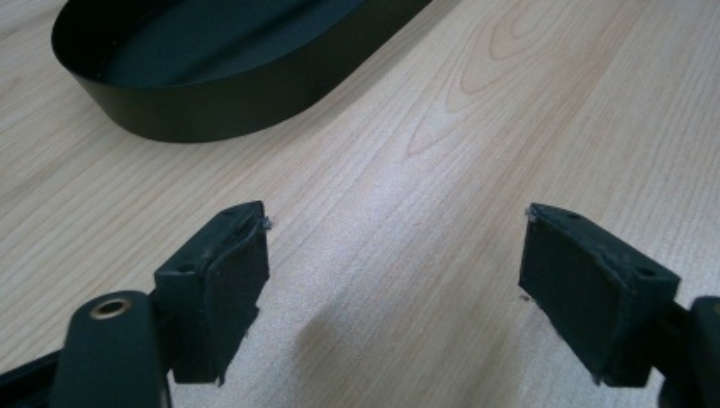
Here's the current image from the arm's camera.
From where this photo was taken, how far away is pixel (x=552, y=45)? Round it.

0.18 meters

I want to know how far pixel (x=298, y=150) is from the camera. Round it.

0.16 meters

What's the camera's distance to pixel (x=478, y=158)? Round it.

0.15 meters

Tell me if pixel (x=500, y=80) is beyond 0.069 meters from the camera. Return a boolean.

true

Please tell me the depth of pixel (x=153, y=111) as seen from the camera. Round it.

0.15 meters

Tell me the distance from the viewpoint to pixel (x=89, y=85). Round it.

0.16 meters

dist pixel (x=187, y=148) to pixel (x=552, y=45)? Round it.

0.18 meters

